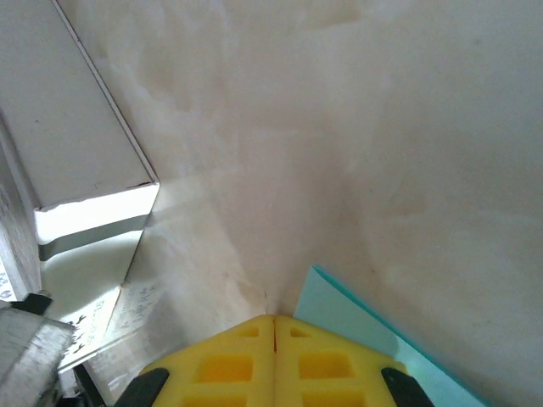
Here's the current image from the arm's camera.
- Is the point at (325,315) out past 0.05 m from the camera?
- Yes.
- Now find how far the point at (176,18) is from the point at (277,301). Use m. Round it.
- 0.08 m.
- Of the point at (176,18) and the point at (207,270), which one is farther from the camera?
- The point at (207,270).
